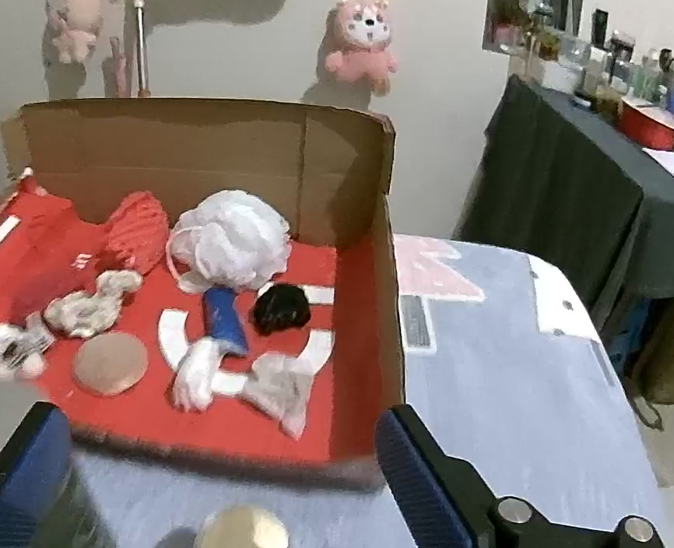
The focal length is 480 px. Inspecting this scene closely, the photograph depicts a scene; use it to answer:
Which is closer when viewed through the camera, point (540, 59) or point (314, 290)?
point (314, 290)

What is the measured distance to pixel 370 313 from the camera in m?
0.37

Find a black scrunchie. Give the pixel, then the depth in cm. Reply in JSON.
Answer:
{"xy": [282, 309], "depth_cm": 35.6}

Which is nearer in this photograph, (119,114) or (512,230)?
(119,114)

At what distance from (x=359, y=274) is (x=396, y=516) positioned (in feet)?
0.71

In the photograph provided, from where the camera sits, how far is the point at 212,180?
0.43m

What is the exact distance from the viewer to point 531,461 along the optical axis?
0.30 m

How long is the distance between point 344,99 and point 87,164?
0.95m

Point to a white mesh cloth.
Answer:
(282, 395)

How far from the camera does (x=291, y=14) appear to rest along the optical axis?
1.10m

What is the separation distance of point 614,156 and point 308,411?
78.4 centimetres

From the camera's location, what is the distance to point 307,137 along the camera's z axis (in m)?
0.41

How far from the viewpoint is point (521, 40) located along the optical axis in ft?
3.73

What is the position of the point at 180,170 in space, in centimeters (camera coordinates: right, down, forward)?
(-14.3, -9.7, 42.4)

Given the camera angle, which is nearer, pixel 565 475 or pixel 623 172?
pixel 565 475

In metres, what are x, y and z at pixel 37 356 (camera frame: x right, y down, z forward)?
(-0.212, 0.061, 0.294)

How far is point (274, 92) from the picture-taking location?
1.23 metres

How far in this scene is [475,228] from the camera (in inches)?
55.48

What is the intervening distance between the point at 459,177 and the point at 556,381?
1107 millimetres
